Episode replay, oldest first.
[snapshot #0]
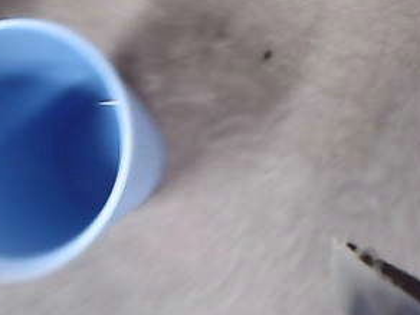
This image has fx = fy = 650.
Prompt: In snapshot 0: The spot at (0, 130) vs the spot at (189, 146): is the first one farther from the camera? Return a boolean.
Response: False

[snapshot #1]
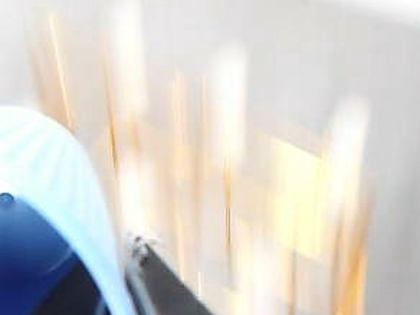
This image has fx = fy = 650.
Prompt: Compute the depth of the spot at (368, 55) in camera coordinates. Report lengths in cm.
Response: Around 62.9 cm.

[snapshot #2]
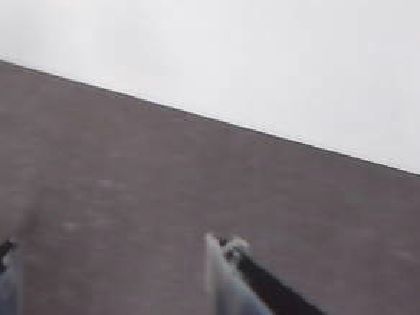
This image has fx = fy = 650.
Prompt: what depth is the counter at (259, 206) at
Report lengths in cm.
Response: Around 79.7 cm.

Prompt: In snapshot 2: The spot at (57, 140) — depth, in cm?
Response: Around 78.9 cm.

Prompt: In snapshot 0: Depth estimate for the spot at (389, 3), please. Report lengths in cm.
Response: Around 29.5 cm.

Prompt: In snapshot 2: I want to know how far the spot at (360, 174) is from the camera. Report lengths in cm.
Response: Around 90.3 cm.

